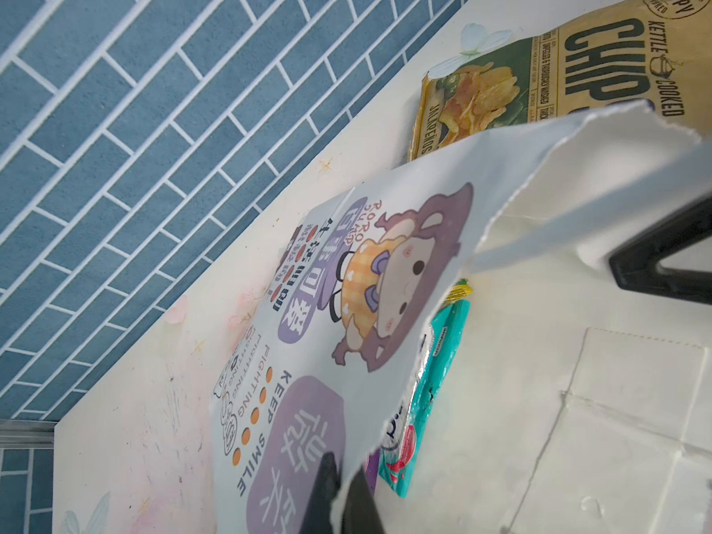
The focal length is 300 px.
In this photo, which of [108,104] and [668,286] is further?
[108,104]

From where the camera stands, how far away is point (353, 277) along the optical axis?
13.0 centimetres

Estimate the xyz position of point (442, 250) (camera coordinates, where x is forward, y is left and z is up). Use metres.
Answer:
(0.092, -0.025, 0.004)

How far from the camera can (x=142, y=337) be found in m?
0.492

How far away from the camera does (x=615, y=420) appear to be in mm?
202

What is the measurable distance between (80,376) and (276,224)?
44.4 cm

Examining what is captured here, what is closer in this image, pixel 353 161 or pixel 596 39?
pixel 596 39

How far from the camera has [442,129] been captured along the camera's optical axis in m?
0.338

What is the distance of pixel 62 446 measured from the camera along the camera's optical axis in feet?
1.511

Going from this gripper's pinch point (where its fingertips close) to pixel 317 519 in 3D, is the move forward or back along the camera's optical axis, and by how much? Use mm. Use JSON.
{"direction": "back", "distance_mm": 27}

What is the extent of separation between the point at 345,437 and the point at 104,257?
0.502 metres

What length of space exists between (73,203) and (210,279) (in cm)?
19.2

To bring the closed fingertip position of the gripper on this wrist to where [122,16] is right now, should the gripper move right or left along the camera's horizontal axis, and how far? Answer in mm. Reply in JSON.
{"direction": "left", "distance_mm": 232}

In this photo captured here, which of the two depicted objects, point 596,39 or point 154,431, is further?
point 154,431

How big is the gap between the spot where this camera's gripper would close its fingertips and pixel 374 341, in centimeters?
3.8

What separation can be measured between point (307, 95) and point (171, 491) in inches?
21.32

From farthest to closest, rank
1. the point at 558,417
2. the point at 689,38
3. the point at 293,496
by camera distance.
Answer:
the point at 689,38
the point at 558,417
the point at 293,496

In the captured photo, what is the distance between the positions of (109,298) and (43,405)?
0.247 meters

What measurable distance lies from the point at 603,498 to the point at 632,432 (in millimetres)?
43

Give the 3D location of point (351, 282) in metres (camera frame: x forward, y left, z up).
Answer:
(0.129, 0.003, -0.007)

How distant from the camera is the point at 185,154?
41.1cm

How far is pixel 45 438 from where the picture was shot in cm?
49.6

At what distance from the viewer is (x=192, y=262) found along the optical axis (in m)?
0.507

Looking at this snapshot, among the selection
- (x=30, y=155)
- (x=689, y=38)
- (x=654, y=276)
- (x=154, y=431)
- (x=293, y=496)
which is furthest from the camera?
(x=154, y=431)

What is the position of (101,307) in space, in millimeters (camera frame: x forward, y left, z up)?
(454, 412, -60)

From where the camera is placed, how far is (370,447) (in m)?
0.073

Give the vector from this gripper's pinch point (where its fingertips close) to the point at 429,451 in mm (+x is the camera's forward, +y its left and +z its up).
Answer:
(154, -68, -86)
